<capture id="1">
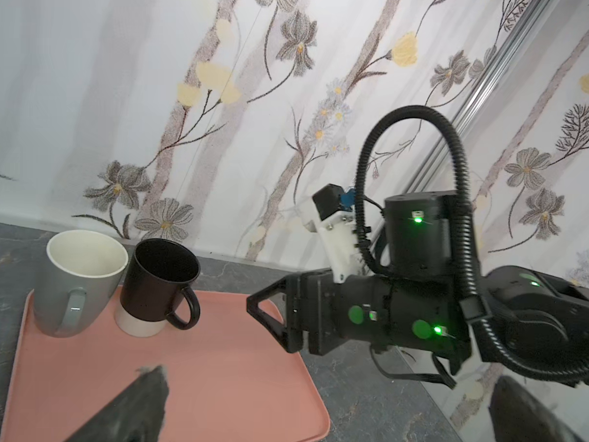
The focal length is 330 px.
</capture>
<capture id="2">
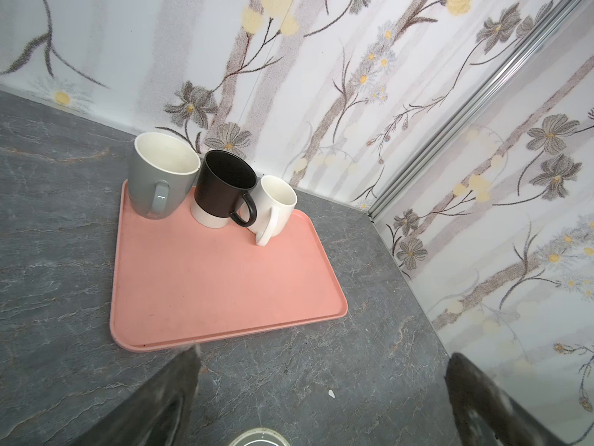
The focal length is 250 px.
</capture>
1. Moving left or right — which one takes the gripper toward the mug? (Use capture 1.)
Left.
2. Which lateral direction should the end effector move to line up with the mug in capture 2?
Left.
